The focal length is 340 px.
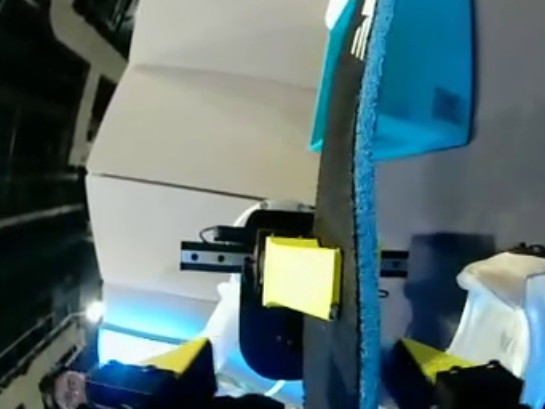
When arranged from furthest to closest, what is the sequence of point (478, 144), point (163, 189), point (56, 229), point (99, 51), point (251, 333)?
1. point (56, 229)
2. point (99, 51)
3. point (163, 189)
4. point (478, 144)
5. point (251, 333)

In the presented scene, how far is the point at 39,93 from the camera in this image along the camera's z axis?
3.962 metres

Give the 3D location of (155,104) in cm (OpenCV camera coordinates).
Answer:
(-66.0, -55.9, 175.6)

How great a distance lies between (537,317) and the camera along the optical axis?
149 mm

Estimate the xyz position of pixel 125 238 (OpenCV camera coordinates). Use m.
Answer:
(-0.853, 0.189, 1.812)

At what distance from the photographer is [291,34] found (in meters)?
1.767

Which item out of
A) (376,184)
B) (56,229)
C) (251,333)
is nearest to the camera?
(251,333)

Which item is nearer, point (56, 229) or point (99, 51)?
point (99, 51)

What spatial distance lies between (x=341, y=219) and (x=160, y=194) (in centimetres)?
167.6

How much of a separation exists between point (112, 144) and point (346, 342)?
1839 millimetres

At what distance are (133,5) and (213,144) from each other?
16.379 ft

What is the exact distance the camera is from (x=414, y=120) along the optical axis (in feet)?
1.192

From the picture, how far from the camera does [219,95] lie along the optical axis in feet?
5.961

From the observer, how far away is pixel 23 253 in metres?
4.474

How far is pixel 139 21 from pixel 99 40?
4047 millimetres

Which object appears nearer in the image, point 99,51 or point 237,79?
point 237,79

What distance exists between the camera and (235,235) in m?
0.198

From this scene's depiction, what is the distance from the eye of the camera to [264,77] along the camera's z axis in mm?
1882

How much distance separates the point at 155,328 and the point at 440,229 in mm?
1980

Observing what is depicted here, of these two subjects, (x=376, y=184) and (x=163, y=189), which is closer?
(x=376, y=184)

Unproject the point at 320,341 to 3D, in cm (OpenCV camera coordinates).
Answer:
(1.7, 4.9, 11.4)

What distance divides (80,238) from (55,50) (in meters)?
3.576

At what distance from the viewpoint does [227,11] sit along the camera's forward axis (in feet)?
5.598
